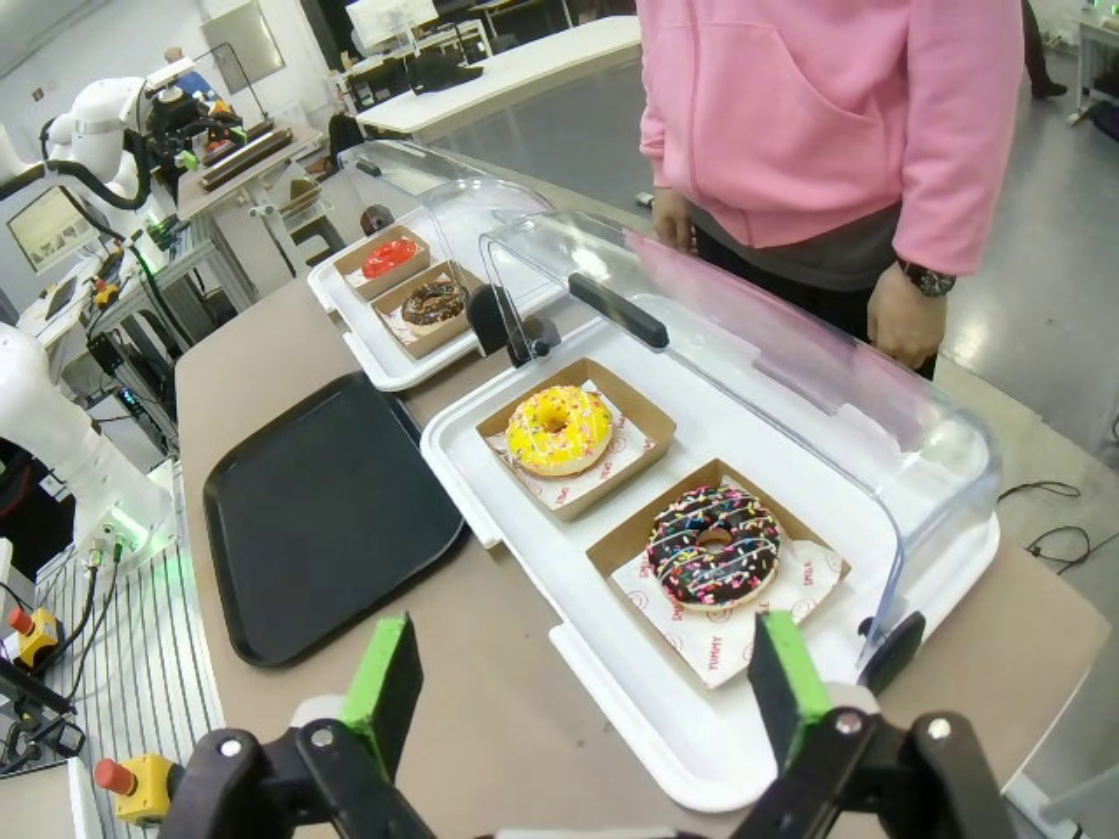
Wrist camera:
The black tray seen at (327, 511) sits 24.0 in from the camera.
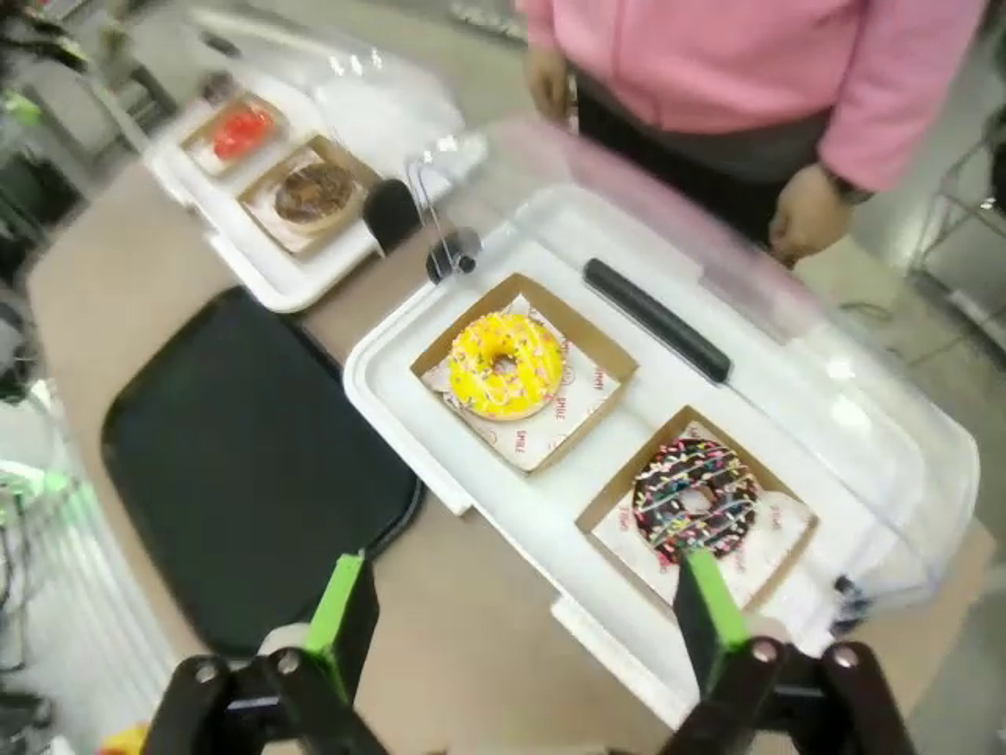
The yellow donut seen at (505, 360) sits 18.6 in from the camera.
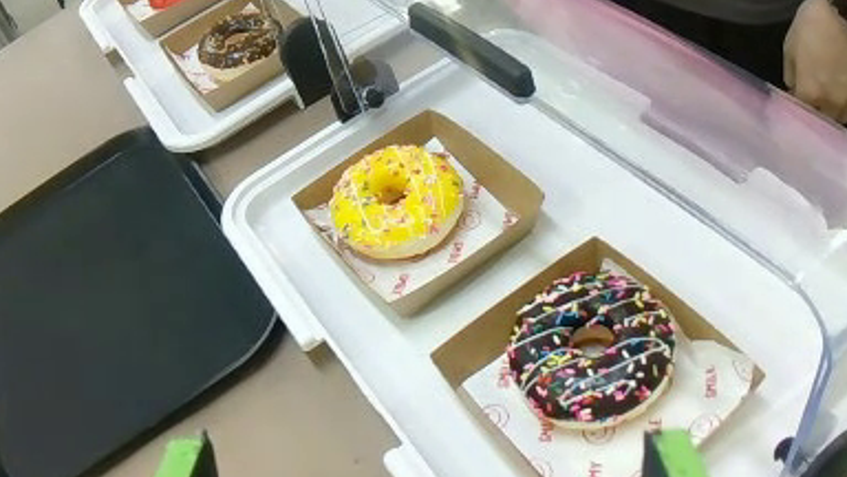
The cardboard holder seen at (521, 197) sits 21.1 in from the camera.
